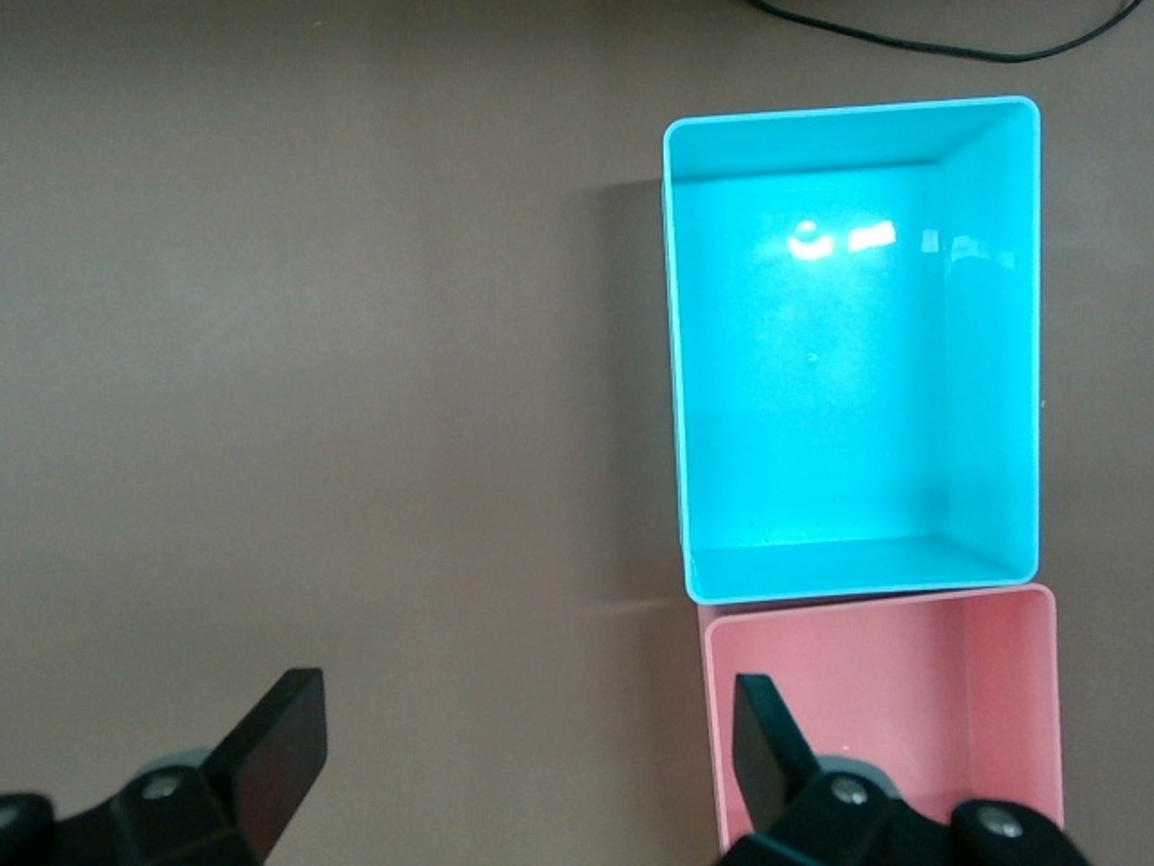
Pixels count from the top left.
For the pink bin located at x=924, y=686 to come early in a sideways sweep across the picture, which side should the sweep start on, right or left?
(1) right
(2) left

(1) right

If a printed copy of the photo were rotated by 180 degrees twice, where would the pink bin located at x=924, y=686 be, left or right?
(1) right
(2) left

(1) right

